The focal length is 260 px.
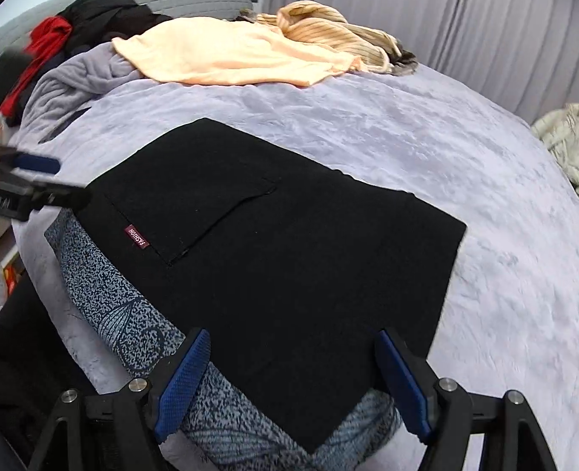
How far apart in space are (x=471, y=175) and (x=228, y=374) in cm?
43.0

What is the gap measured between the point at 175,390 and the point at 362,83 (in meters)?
0.708

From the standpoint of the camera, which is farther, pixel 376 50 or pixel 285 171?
pixel 376 50

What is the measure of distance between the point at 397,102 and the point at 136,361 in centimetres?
59.4

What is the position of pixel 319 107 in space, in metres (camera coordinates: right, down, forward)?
(0.050, -0.224, 0.417)

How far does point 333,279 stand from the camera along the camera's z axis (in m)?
0.132

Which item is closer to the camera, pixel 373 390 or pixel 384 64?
pixel 373 390

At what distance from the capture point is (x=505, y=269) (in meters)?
0.214

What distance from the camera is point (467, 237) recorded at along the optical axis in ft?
0.792

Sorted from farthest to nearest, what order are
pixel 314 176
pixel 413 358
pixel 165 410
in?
pixel 314 176 > pixel 413 358 > pixel 165 410

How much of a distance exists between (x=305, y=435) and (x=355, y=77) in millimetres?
740

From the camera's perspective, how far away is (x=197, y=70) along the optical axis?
532 millimetres

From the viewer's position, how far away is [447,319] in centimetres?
17.6

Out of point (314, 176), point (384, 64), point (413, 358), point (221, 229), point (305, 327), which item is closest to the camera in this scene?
point (413, 358)

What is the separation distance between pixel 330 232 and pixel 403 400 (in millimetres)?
100

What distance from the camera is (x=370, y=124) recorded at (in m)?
0.402

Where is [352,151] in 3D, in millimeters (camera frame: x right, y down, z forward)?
(83, -114, 334)

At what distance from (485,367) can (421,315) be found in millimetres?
112

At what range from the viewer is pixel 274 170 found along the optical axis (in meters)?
0.191

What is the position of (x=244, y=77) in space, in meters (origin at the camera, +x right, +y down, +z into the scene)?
(-0.098, -0.346, 0.492)

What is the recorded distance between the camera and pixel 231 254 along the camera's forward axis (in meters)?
0.140

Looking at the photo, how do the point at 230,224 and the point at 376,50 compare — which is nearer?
the point at 230,224

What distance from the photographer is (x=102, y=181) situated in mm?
184
